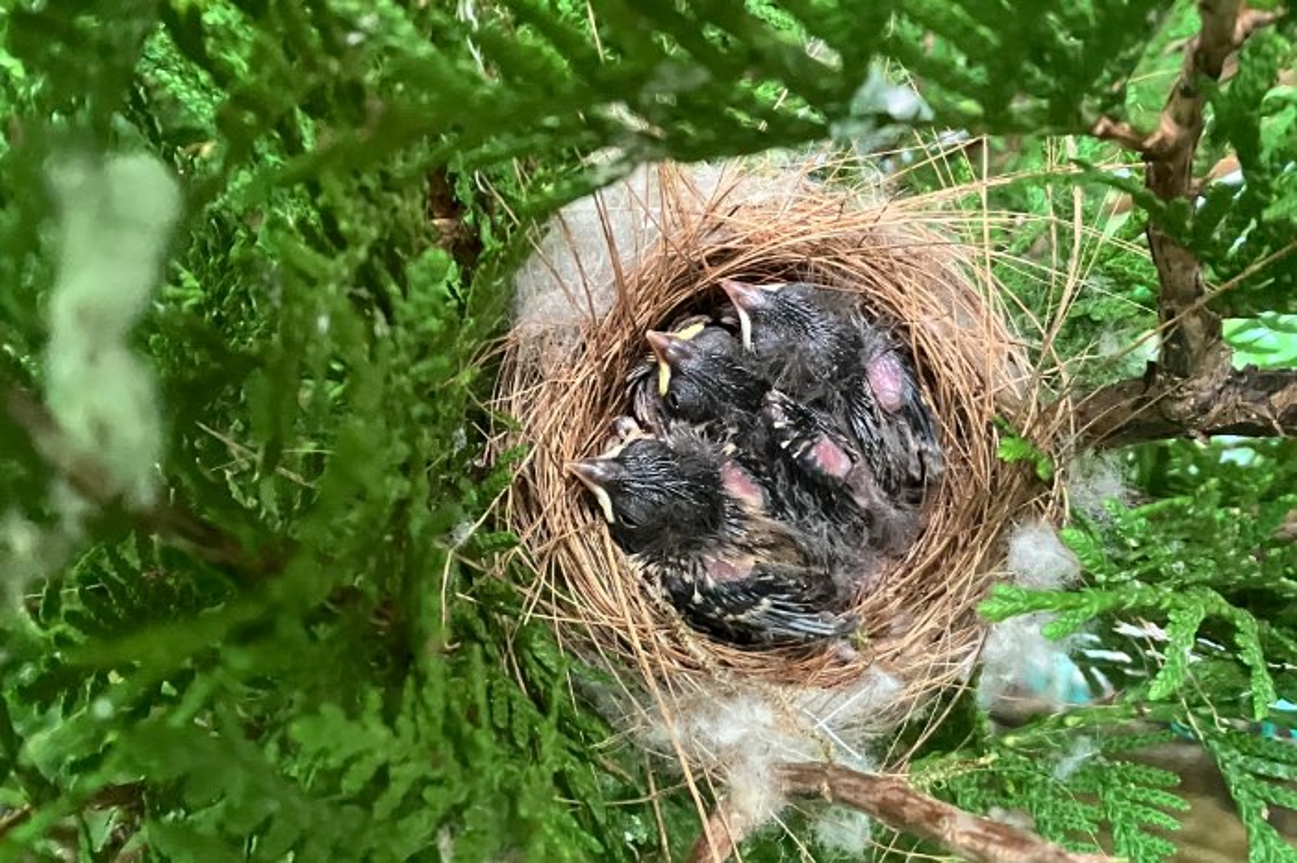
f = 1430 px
From where the picture was taken, the nest cup is about 24.6cm away.
The photo places pixel <938, 571> at a depth of 22.9cm.
The distance between the camera and pixel <536, 75> comes out to 12.6cm.
Of pixel <1255, 399> and pixel <773, 249>, the one with the larger depth is pixel <773, 249>.
The nest cup at <679, 275> and pixel <773, 249> sit about 1.7cm from each other.
